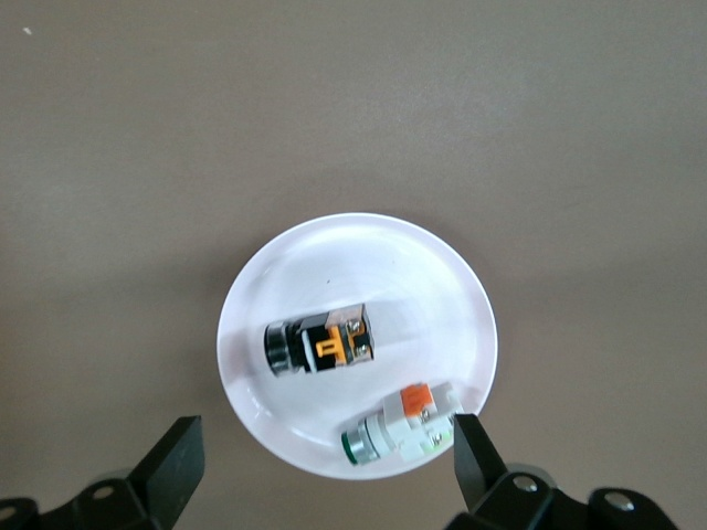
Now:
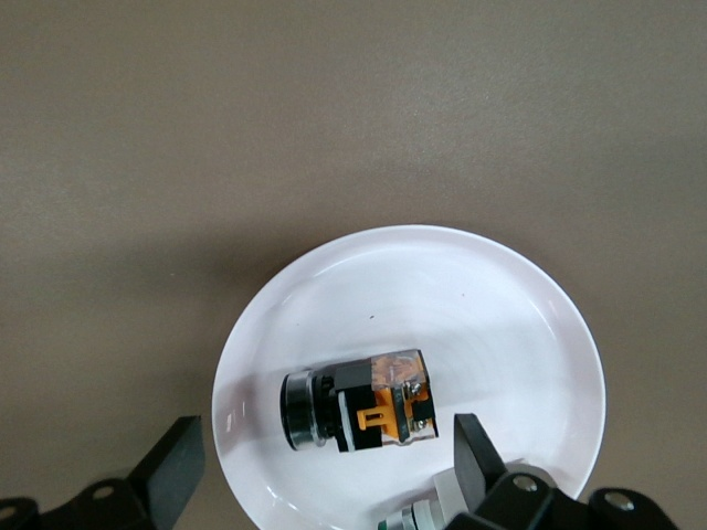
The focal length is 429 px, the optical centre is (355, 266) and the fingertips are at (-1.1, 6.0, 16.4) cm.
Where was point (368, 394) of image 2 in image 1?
[322, 331]
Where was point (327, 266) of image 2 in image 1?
[295, 245]
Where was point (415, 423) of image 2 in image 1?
[357, 350]
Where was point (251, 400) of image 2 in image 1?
[244, 346]
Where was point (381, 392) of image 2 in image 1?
[332, 329]
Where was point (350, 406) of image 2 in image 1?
[311, 341]
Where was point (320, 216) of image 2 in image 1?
[288, 210]
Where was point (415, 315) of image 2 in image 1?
[360, 278]
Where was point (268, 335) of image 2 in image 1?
[254, 298]
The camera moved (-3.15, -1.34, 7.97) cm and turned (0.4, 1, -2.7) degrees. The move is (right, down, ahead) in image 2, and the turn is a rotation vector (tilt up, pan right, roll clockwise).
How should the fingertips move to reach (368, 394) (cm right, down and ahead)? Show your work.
In image 1: (322, 331)
Lens distortion: small
With the camera's turn undone = (322, 331) rotated by (-0.4, -1, 2.7) degrees = (311, 332)
Disparity in y = 332 − 394 = -62 px
Pixels from centre = 332 − 266 = 66 px
Depth = (focal length × move down − pixels from centre × move ahead) / disparity = (429 × (-1.34) − 66 × 7.97) / (-62) = (-574.86 − 526.02) / (-62) = -1100.88 / (-62) = 17.8 cm
Right of the camera = (x − centre x) × depth / focal length = (368 − 355) × 17.8 / 429 = 0.5 cm
Down from the camera = (y − centre y) × depth / focal length = (394 − 266) × 17.8 / 429 = 5.3 cm
Offset = (right, down, depth) − fingertips = (0.5, 5.3, 17.8) − (-1.1, 6.0, 16.4) = (1.6, -0.7, 1.4) cm
Between the fingers? maybe
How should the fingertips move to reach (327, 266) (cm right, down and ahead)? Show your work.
In image 1: (295, 245)
Lens distortion: small
With the camera's turn undone = (295, 245) rotated by (-0.4, -1, 2.7) degrees = (288, 245)
Disparity in x = 288 − 327 = -39 px
Pixels from centre = 288 − 355 = -67 px
Depth = (focal length × move right − pixels from centre × move ahead) / disparity = (429 × (-3.15) − (-67) × 7.97) / (-39) = (-1351.35 − (-533.99)) / (-39) = -817.36 / (-39) = 21.0 cm
Right of the camera = (x − centre x) × depth / focal length = (327 − 355) × 21.0 / 429 = -1.4 cm
Down from the camera = (y − centre y) × depth / focal length = (266 − 266) × 21.0 / 429 = 0.0 cm
Offset = (right, down, depth) − fingertips = (-1.4, 0.0, 21.0) − (-1.1, 6.0, 16.4) = (-0.3, -6.0, 4.6) cm
Between the fingers? no
